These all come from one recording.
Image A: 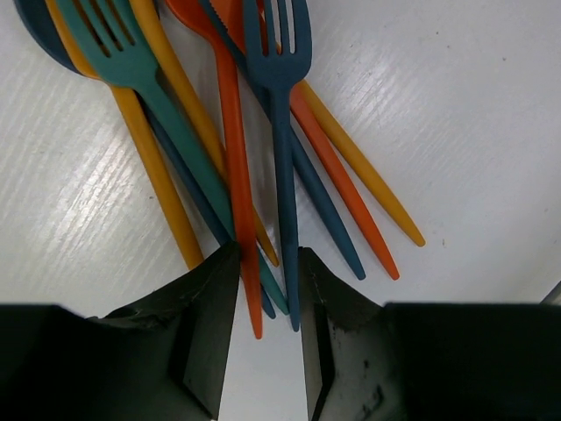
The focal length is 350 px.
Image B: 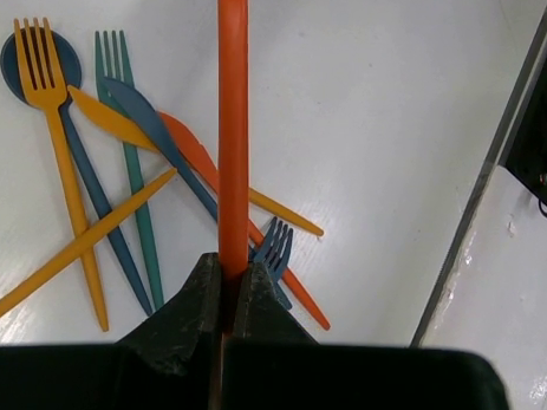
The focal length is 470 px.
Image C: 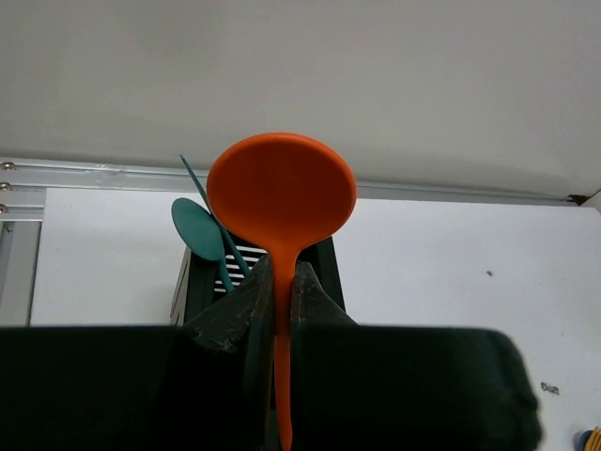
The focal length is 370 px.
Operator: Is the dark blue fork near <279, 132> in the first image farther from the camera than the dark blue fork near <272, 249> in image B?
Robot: Nope.
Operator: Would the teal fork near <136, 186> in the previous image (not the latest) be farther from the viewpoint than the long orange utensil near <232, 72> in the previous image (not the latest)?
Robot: Yep.
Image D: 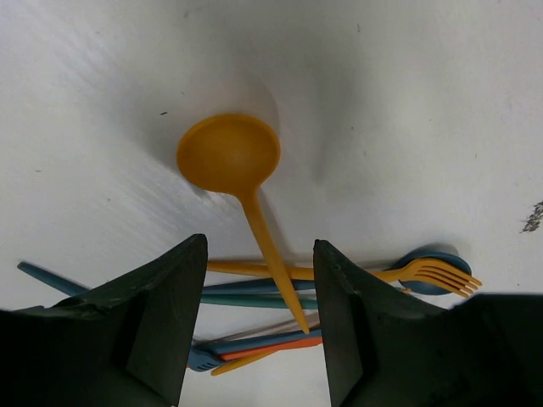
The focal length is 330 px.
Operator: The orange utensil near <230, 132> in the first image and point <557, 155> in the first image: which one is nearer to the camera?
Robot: The orange utensil near <230, 132> in the first image.
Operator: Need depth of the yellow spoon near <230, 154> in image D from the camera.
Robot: 13.6 cm.
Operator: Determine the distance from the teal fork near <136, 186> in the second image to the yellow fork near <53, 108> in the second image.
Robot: 6.3 cm.
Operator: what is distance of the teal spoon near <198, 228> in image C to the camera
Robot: 22.2 cm.
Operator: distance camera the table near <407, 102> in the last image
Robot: 13.8 cm.
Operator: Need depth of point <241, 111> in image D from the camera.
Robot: 13.1 cm.
